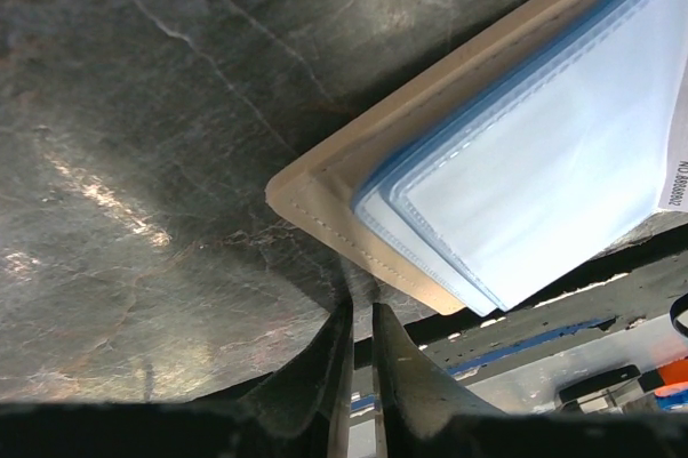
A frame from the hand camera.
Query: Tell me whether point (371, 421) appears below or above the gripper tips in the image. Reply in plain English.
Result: Point (371, 421) appears below the gripper tips in the image.
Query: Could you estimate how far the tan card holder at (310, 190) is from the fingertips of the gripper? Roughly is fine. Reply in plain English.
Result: The tan card holder at (310, 190) lies roughly 73 millimeters from the fingertips.
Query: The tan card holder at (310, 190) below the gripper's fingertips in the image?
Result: No.
